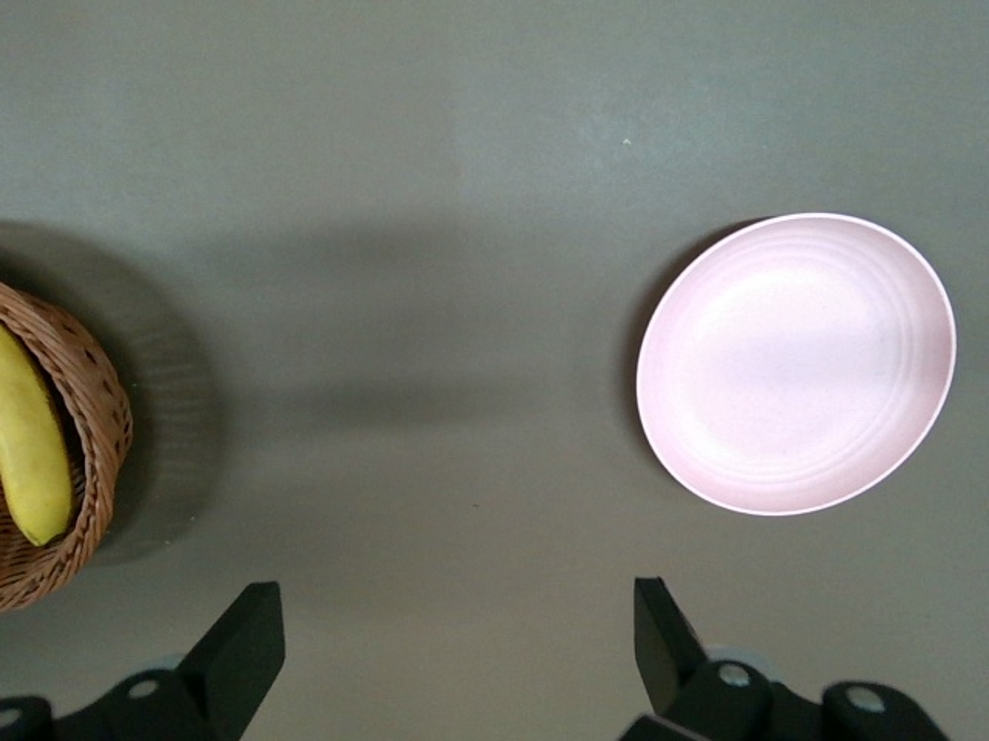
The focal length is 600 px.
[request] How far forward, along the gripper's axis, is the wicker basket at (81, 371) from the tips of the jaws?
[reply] 18.0 cm.
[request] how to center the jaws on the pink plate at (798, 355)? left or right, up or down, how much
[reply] Right 20.9 cm, up 4.5 cm.
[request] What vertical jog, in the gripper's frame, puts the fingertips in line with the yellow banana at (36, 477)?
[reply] Down 2.7 cm.
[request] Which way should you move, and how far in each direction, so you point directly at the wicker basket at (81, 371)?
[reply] Left 22.4 cm, up 4.0 cm.
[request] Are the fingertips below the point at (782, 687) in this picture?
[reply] No.
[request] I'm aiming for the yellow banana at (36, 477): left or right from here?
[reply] Left.
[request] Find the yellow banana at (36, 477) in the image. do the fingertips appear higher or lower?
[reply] Lower.
